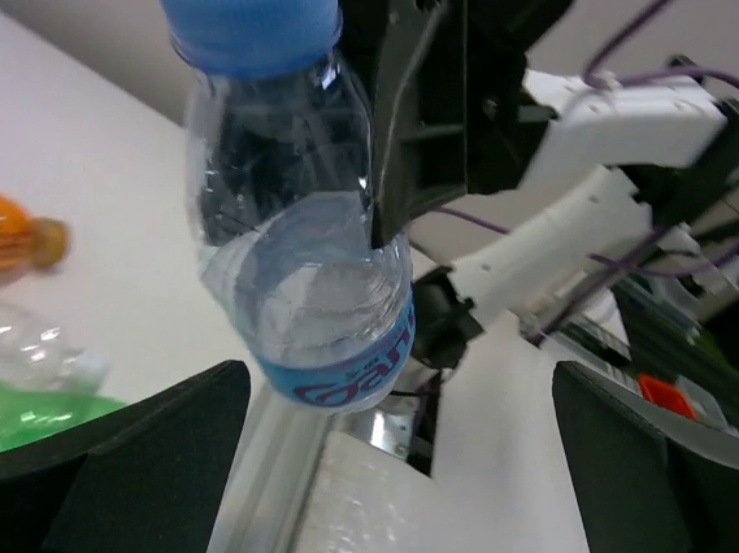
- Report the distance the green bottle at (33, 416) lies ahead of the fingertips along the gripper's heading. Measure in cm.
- 7.6 centimeters
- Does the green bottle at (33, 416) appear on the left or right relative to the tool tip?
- Left
